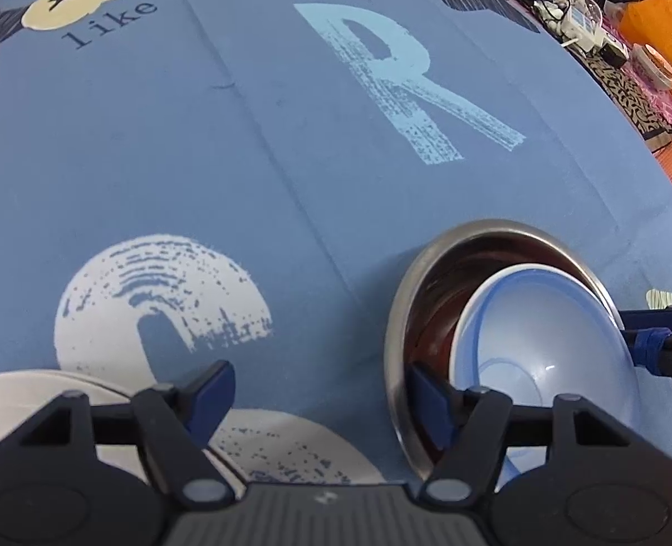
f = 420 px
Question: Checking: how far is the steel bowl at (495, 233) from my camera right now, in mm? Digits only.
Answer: 183

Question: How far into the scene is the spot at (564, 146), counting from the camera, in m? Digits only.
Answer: 0.321

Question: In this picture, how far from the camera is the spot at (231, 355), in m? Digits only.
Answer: 0.180

